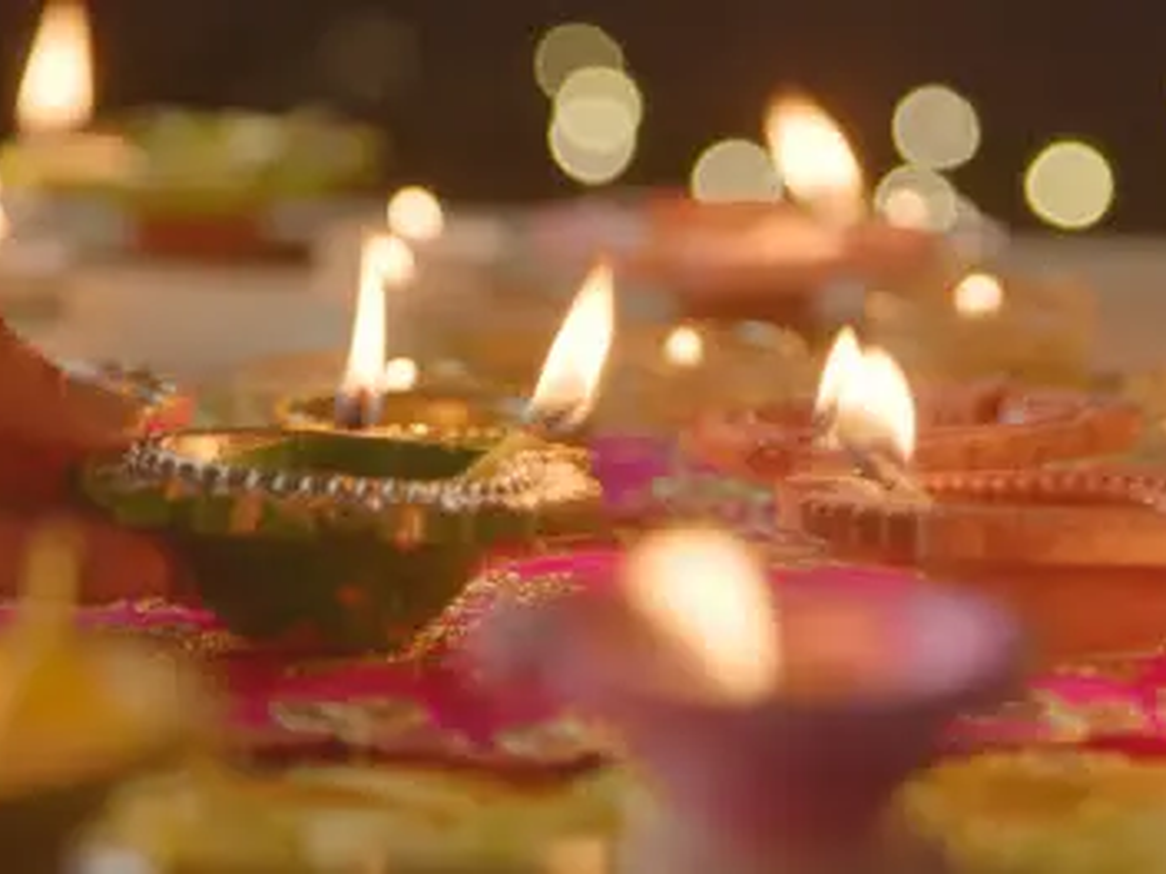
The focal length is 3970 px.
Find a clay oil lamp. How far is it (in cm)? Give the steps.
Location: (362, 498)
Edge pixels: (124, 524), (581, 451)
Apparent size = sqrt((581 - 124)^2 + (524 - 451)^2) = 463 px
Actual size ≈ 6.7 cm
Depth = focal length * actual size / apparent size = 3970 * 6.7 / 463 = 57.4 cm
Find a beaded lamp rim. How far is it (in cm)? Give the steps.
Location: (375, 494)
Edge pixels: (104, 468), (594, 481)
Apparent size = sqrt((594 - 104)^2 + (481 - 468)^2) = 490 px
Actual size ≈ 7.1 cm
Depth = focal length * actual size / apparent size = 3970 * 7.1 / 490 = 57.5 cm
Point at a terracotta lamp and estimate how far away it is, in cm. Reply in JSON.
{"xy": [1018, 521], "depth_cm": 56.5}
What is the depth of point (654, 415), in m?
0.825
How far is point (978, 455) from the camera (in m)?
0.637
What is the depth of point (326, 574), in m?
0.577
